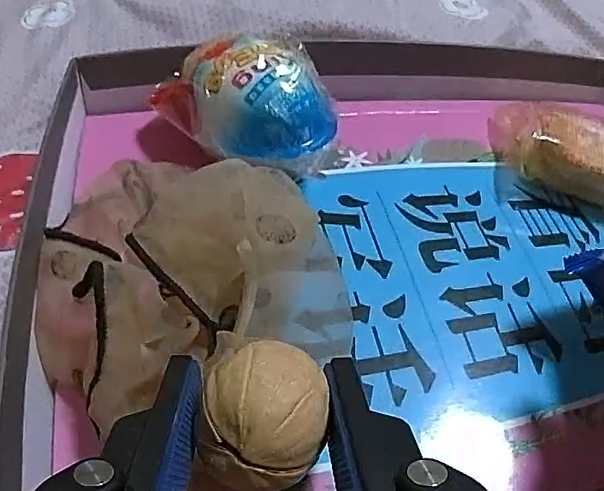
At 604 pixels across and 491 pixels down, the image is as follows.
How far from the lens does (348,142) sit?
0.224m

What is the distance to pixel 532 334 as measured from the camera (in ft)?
0.547

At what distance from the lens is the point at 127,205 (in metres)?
0.149

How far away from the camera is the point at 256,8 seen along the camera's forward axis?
286mm

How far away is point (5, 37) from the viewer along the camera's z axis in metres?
0.257

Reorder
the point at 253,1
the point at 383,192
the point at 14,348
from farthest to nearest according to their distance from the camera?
1. the point at 253,1
2. the point at 383,192
3. the point at 14,348

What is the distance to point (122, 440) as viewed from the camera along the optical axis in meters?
0.087

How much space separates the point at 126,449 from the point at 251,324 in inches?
1.70

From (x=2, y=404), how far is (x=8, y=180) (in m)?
0.115

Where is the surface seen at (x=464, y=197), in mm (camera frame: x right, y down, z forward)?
(66, -19, 207)

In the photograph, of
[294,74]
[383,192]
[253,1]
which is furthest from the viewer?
[253,1]

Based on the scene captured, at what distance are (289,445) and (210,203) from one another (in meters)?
0.064

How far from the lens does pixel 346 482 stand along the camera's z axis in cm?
8.7

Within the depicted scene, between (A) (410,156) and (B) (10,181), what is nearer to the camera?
(B) (10,181)

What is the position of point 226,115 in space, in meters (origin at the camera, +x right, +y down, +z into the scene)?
(-0.025, -0.043, 0.173)

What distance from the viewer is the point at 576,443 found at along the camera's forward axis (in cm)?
14.1

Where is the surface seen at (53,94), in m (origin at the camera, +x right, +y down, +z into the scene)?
(-0.118, -0.072, 0.226)

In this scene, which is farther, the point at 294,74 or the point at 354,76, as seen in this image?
the point at 354,76

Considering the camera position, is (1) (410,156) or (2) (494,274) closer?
(2) (494,274)

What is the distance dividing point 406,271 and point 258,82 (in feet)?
0.267

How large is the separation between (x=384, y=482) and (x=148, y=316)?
0.217ft

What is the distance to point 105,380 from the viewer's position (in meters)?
0.114

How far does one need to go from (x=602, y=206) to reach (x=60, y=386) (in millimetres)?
222
